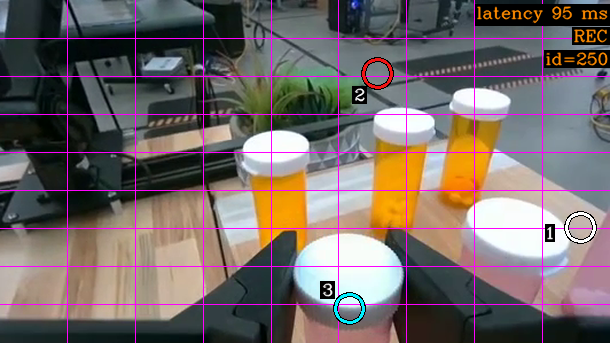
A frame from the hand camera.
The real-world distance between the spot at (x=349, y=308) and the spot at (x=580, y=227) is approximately 0.18 metres.
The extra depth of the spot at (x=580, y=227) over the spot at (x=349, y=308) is 0.12 metres.
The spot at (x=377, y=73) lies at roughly 3.43 metres from the camera.
